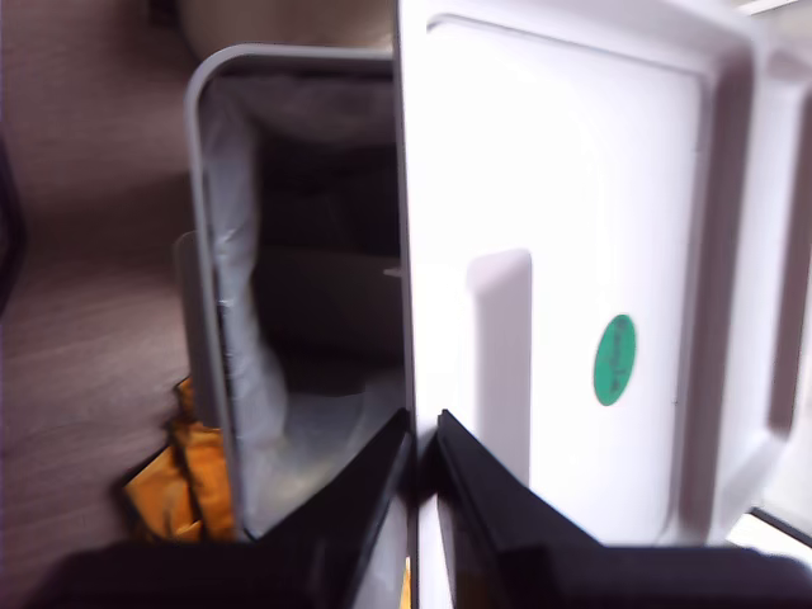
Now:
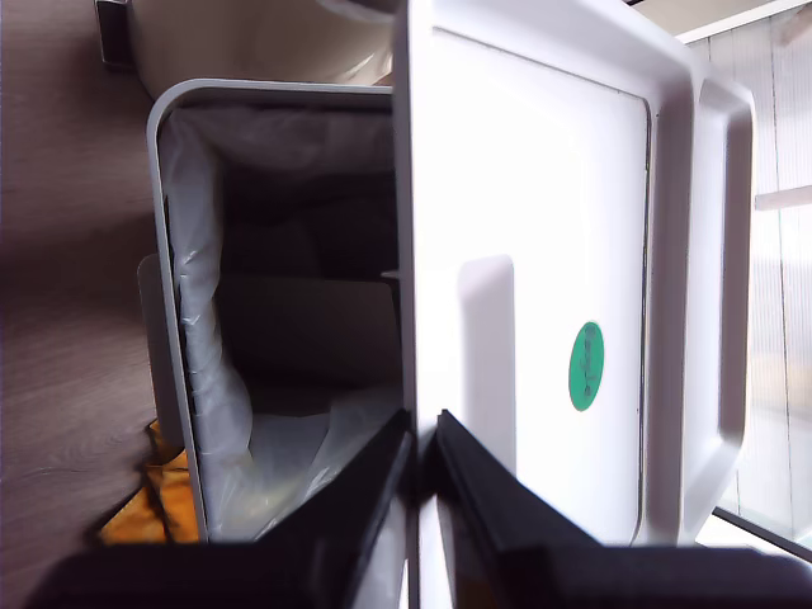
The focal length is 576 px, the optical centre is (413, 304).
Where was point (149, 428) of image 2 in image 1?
[177, 387]
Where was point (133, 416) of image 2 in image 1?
[163, 375]
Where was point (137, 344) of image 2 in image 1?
[170, 304]
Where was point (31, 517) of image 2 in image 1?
[59, 467]
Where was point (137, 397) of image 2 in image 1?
[167, 357]
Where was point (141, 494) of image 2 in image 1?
[167, 452]
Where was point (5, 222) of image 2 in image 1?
[43, 175]
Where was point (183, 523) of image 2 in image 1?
[207, 482]
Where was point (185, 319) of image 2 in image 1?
[222, 300]
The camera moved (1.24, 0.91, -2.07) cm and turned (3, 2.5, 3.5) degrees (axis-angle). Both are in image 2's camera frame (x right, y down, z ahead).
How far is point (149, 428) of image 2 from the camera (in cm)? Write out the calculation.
In image 1: (177, 387)
Lens distortion: small
Corrected for the turn = (177, 387) rotated by (-3, -2.5, -3.5) degrees = (151, 435)
Shift in y = 435 − 428 = 7 px, too small to triangulate
Depth ≈ 90.3 cm
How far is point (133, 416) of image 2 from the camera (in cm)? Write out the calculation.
In image 1: (163, 375)
Lens distortion: small
Corrected for the turn = (163, 375) rotated by (-3, -2.5, -3.5) degrees = (136, 424)
Shift in y = 424 − 416 = 8 px, too small to triangulate
Depth ≈ 89.2 cm
